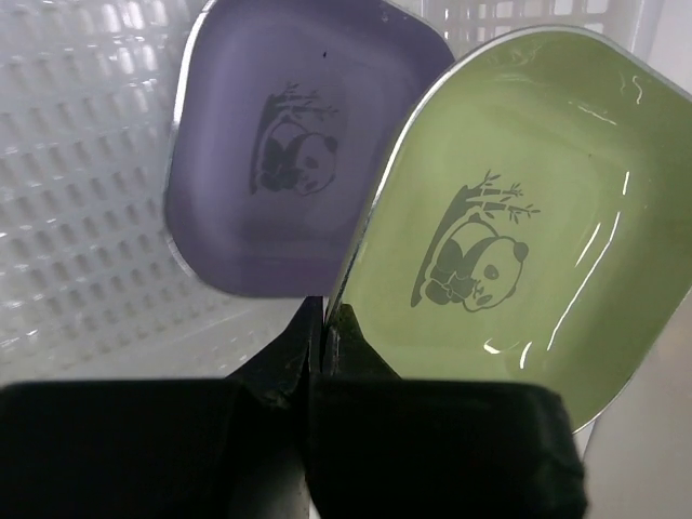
Okay, the spot at pixel (x=429, y=325) versus the spot at pixel (x=278, y=343): which one's closer to the camera? the spot at pixel (x=278, y=343)
Depth order question: does the spot at pixel (x=277, y=320) come after the spot at pixel (x=68, y=168) going away from the camera? yes
How far does the camera sit from the spot at pixel (x=612, y=145)? (Unit: inches) about 6.6 inches
What's the z-distance of the spot at pixel (x=669, y=123) from the camera? (Unit: inches) about 6.2 inches
Measure the spot at pixel (x=68, y=168) to the spot at pixel (x=277, y=320), straight line. (Unit: inches) about 5.5 inches
How far from the camera would you say the spot at pixel (x=631, y=374) is? (Unit: inches) about 6.9 inches
